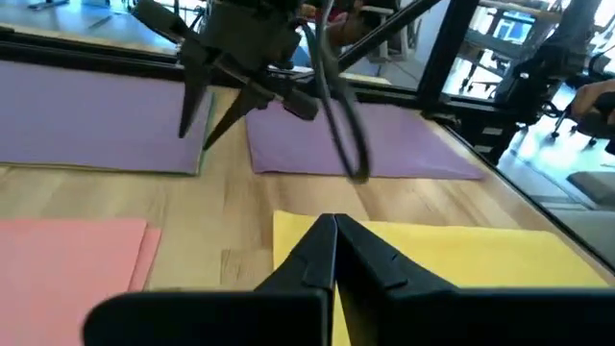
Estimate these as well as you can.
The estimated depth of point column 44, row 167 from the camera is 10.5 in.
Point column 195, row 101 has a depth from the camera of 11.6 in.
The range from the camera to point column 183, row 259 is 8.6 in.
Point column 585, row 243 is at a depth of 12.9 in.
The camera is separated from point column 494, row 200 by 14.6 in.
